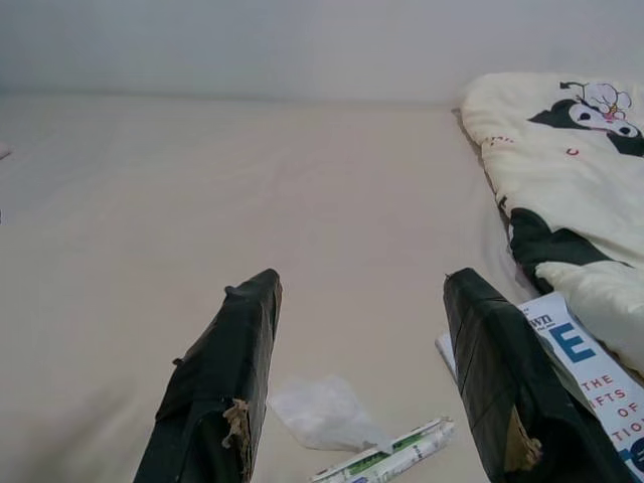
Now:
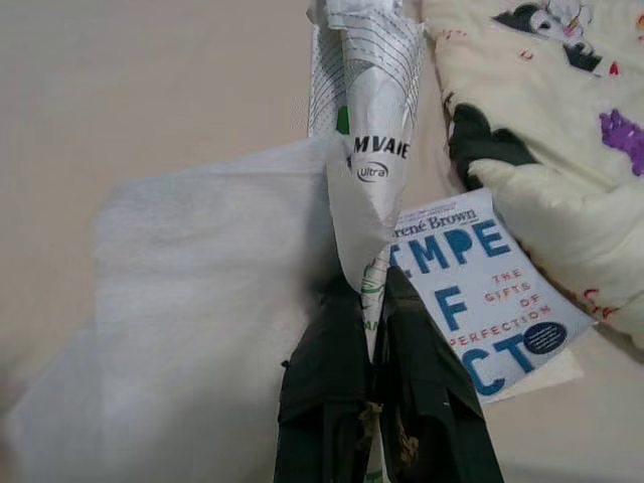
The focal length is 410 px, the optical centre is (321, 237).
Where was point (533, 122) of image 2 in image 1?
[592, 217]
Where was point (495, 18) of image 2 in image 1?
[533, 120]
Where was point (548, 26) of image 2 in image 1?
[588, 117]
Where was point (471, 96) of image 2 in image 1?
[524, 198]
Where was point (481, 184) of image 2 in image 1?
[551, 287]
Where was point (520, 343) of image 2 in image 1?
[628, 460]
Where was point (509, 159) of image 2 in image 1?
[574, 259]
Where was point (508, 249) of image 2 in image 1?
[593, 352]
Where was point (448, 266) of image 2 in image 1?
hidden
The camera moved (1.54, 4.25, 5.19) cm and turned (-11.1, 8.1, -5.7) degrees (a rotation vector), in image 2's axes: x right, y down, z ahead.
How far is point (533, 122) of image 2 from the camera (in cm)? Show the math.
Match in image 1: (592, 217)
Lens distortion: small
Without the rotation = (592, 217) rotated by (11.1, -8.1, 5.7) degrees = (524, 164)
Shift in y = 164 - 122 = 42 px
Pixels from centre = 164 - 237 = -73 px
Depth = (focal length * move down - pixels from centre * move ahead) / shift = (410 * 4.25 - (-73) * 5.19) / 42 = (1742.5 - (-378.87)) / 42 = 2121.37 / 42 = 50.5 cm
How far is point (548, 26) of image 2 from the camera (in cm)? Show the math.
Match in image 1: (588, 117)
Lens distortion: small
Without the rotation = (588, 117) rotated by (11.1, -8.1, 5.7) degrees = (541, 64)
Shift in y = 64 - 26 = 38 px
Pixels from centre = 64 - 237 = -173 px
Depth = (focal length * move down - pixels from centre * move ahead) / shift = (410 * 4.25 - (-173) * 5.19) / 38 = (1742.5 - (-897.87)) / 38 = 2640.37 / 38 = 69.5 cm
